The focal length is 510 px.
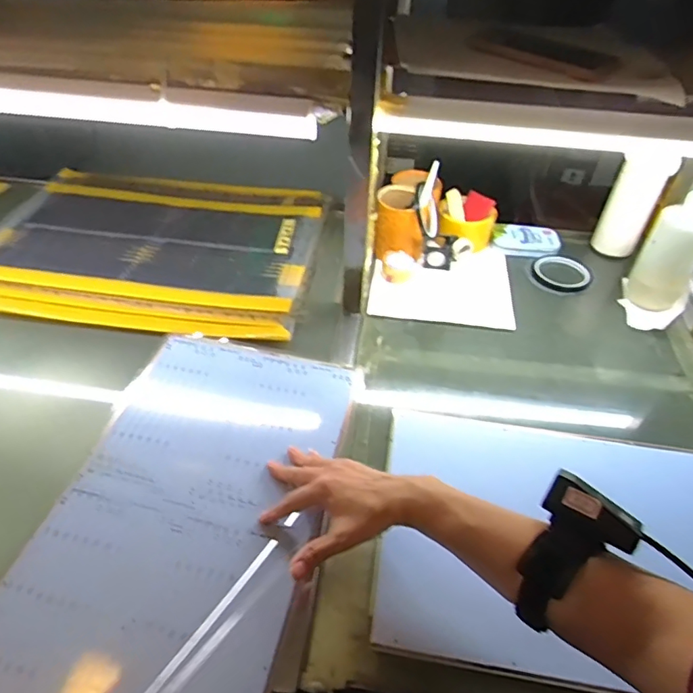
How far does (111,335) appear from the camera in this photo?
2.435 feet

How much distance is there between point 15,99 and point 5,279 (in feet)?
0.91

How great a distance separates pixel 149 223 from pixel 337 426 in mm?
594

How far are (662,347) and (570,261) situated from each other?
0.733ft

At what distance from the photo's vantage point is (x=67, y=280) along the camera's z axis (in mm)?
783

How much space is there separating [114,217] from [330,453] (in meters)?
0.67

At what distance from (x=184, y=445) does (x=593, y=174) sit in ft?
6.92

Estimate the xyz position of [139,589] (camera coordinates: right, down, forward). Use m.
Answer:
(-0.190, 0.223, 0.459)

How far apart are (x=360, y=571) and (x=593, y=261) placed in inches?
27.65

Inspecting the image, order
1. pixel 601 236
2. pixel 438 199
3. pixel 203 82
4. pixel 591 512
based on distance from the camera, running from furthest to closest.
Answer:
pixel 601 236 → pixel 438 199 → pixel 203 82 → pixel 591 512

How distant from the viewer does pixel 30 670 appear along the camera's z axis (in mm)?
410

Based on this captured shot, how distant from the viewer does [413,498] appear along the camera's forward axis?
44.4 centimetres

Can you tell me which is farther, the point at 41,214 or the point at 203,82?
the point at 41,214

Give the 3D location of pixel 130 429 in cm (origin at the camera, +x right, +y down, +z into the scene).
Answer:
(-25.5, 9.8, 59.6)

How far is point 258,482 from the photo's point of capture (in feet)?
1.79

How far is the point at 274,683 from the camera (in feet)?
1.35

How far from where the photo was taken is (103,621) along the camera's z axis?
44.1cm

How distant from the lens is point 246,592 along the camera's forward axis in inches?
17.70

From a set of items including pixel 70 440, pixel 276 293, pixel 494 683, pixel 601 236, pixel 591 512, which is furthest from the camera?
pixel 601 236

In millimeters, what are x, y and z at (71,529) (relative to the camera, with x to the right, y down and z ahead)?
(-274, 182, 500)

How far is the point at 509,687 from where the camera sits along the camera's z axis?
42.4 centimetres

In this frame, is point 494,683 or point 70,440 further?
point 70,440

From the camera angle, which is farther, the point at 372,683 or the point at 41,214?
the point at 41,214
